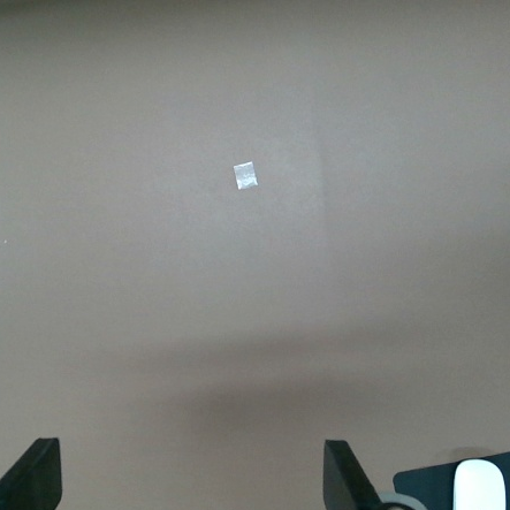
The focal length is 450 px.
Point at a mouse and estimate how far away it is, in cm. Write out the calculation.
Pixel: (479, 494)
Endpoints: (453, 497), (505, 497)
Apparent span = 505 - 453 = 52 px
Physical span ≈ 6.0 cm
Depth = focal length * physical span / apparent span = 450 * 6.0 / 52 = 51.9 cm
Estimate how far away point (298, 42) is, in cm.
52.9
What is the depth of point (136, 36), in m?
0.547
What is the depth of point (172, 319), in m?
0.574
